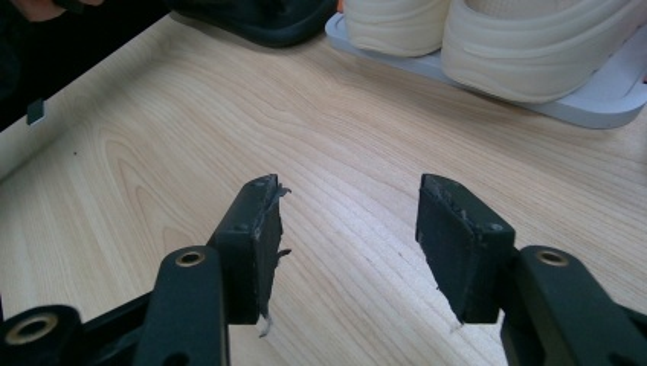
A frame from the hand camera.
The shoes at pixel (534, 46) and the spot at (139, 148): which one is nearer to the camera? The shoes at pixel (534, 46).
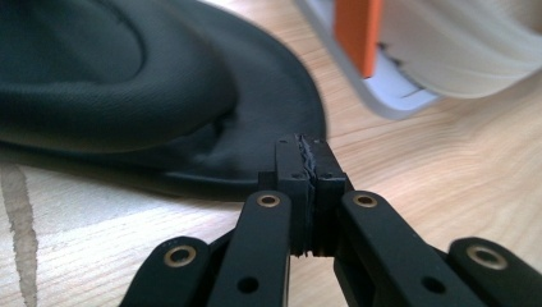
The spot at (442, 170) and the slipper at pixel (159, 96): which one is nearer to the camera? The slipper at pixel (159, 96).
